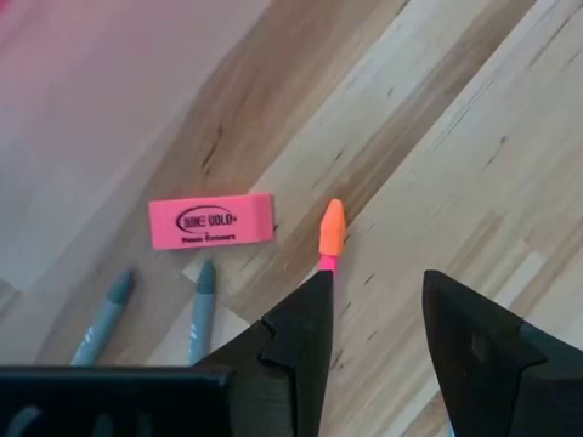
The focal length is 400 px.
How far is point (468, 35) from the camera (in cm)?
18.1
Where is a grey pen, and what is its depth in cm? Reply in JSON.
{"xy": [101, 328], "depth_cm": 16.7}
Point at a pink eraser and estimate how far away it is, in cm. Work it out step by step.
Pixel: (204, 222)
Edge pixels: (151, 226), (272, 217)
Apparent size = sqrt((272 - 151)^2 + (226 - 217)^2) = 121 px
Real size: about 5.0 cm
Distance from the camera = focal length * real size / apparent size = 400 * 5.0 / 121 = 16.5 cm
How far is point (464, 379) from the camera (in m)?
0.079
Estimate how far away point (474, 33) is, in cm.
18.2
